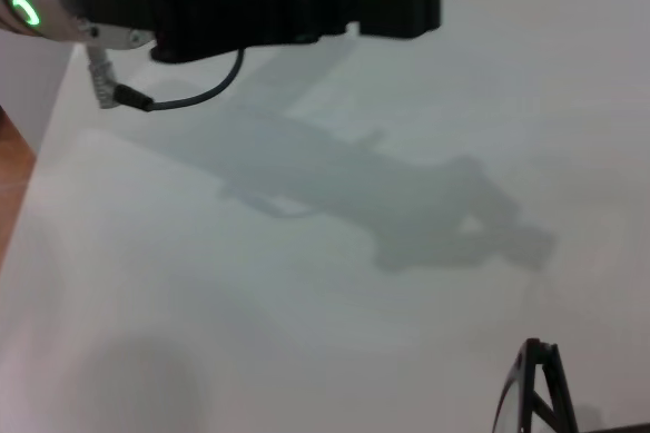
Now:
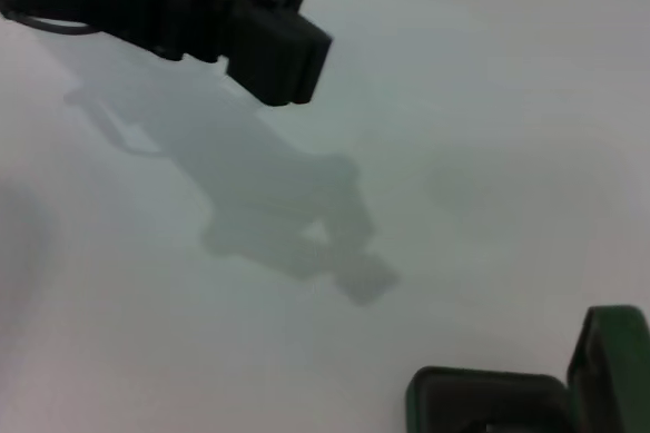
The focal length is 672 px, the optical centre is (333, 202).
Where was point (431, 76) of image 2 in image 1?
[510, 126]
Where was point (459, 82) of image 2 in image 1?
[539, 125]
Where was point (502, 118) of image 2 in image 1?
[592, 150]
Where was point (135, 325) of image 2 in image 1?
out of view
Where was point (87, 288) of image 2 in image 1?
[249, 416]
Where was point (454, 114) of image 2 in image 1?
[543, 158]
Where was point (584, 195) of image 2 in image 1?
out of view
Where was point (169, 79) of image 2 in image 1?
[271, 197]
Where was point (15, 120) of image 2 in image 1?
[152, 272]
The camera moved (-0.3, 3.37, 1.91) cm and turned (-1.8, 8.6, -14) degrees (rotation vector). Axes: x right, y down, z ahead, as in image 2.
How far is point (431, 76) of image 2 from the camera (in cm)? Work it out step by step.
Same point in image 1: (510, 126)
Lens distortion: small
Without the rotation = (510, 126) rotated by (1.8, -8.6, 14) degrees = (422, 139)
Parallax in y = 139 - 76 = 63 px
Pixels from centre = 139 - 202 = -63 px
Depth = (focal length * move down - pixels from centre * move ahead) / parallax = (672 * 3.37 - (-63) * 1.91) / 63 = (2264.64 - (-120.33)) / 63 = 2384.97 / 63 = 37.9 cm
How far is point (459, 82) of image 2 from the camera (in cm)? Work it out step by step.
Same point in image 1: (539, 125)
Lens distortion: small
Without the rotation = (539, 125) rotated by (1.8, -8.6, 14) degrees = (449, 145)
Parallax in y = 145 - 82 = 63 px
Pixels from centre = 145 - 202 = -57 px
Depth = (focal length * move down - pixels from centre * move ahead) / parallax = (672 * 3.37 - (-57) * 1.91) / 63 = (2264.64 - (-108.87)) / 63 = 2373.51 / 63 = 37.7 cm
